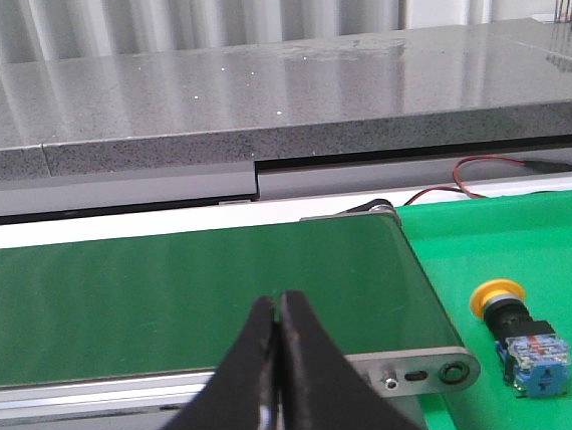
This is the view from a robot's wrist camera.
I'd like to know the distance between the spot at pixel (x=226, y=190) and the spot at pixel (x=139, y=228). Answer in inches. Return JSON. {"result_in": 3.9}
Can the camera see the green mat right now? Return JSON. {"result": true}
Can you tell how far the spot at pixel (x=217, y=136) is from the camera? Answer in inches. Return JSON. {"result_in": 19.1}
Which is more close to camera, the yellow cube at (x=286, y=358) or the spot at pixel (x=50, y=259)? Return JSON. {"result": null}
